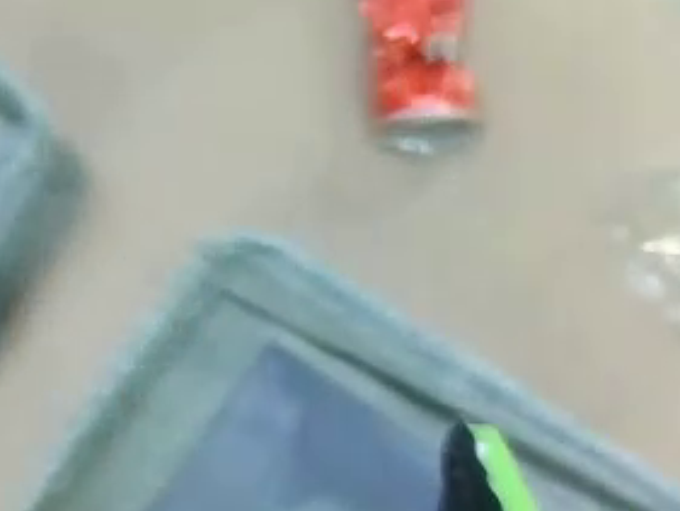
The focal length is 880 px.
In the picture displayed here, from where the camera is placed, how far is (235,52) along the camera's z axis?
0.47 m

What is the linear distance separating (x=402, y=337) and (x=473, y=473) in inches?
9.48

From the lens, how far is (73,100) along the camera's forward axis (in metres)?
0.45

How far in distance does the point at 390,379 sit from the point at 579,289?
0.12 meters

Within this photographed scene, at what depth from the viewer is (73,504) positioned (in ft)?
1.27

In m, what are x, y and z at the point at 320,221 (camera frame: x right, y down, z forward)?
(-0.010, -0.017, 0.452)

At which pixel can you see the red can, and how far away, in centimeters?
(415, 25), 44.3 centimeters

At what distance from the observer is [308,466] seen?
414mm

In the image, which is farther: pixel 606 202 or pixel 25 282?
pixel 606 202

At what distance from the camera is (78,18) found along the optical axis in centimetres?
46.2

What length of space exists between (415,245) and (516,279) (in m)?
0.06

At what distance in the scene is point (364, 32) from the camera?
482 mm

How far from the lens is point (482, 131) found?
47.6cm

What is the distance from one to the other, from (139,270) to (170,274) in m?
0.02

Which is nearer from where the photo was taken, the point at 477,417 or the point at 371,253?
the point at 477,417

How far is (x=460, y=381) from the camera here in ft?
1.23

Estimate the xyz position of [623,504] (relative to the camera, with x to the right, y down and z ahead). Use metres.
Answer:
(0.133, 0.112, 0.383)

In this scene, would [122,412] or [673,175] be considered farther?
[673,175]
